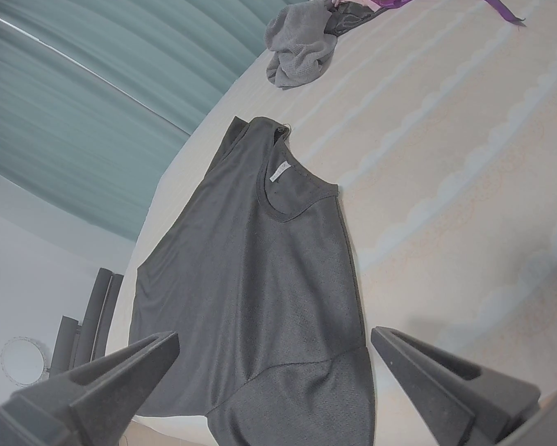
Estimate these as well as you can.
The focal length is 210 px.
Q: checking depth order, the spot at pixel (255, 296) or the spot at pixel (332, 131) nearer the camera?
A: The closer one is the spot at pixel (255, 296).
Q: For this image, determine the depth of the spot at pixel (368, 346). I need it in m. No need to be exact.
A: That's 0.12 m.
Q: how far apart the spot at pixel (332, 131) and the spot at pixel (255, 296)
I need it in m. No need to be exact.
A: Roughly 0.21 m in a straight line.
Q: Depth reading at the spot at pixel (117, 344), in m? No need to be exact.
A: Depth: 0.54 m.
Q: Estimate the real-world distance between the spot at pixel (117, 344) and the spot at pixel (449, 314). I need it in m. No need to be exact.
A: About 0.86 m.
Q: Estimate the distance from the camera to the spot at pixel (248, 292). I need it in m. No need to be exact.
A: I'd estimate 0.21 m.
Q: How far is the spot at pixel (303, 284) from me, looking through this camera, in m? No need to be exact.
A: It's roughly 0.17 m from the lens.
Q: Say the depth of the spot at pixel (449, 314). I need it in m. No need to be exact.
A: 0.10 m, roughly.
